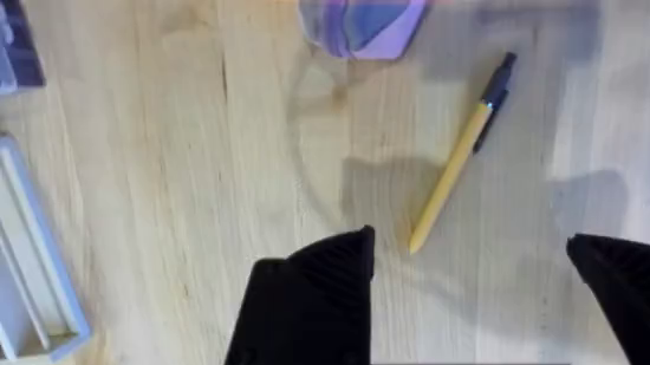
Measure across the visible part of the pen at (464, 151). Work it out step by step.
Physical size ≈ 14.7 cm
Opposite edges: (413, 253), (514, 55)
Size in pixels = √((514 - 413)² + (253 - 55)²) = 222 px
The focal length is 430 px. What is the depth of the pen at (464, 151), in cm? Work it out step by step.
Distance = focal length · physical size / size in pixels = 430 · 14.7 / 222 = 28.5 cm
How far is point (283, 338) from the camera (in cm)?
11.8
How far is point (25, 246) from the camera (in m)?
0.365
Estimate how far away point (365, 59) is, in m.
0.288
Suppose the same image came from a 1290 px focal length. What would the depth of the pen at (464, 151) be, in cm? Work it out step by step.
Distance = focal length · physical size / size in pixels = 1290 · 14.7 / 222 = 85.4 cm
